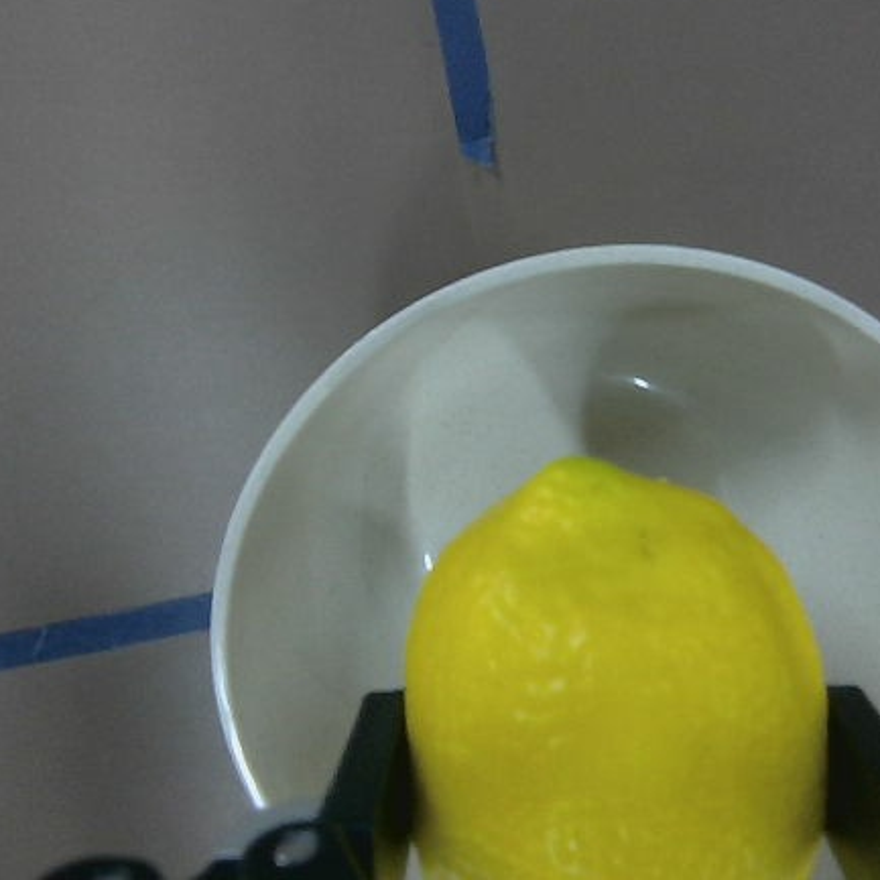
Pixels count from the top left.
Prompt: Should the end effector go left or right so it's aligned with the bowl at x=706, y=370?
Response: Right

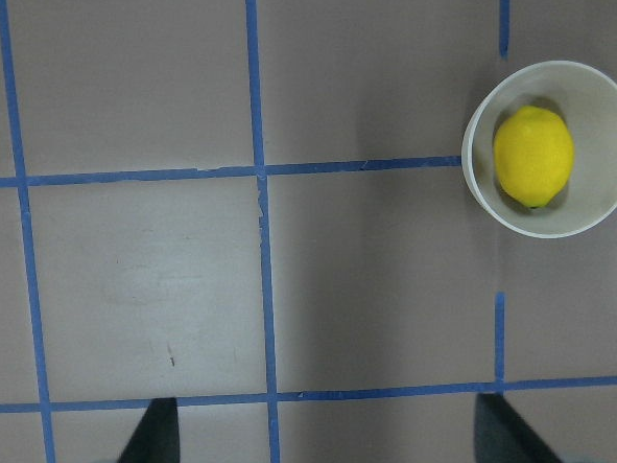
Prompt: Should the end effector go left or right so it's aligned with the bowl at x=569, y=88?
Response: Right

